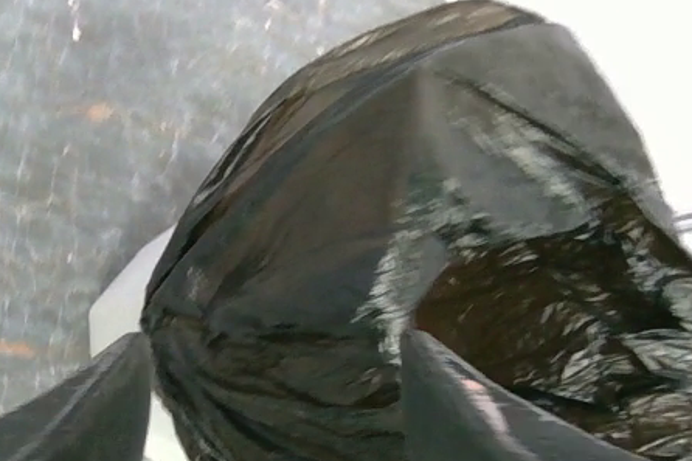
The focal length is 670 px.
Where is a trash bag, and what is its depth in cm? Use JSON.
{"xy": [429, 197], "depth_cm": 19.8}
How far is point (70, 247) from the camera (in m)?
0.43
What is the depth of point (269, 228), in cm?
21.7
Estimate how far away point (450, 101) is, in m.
0.22
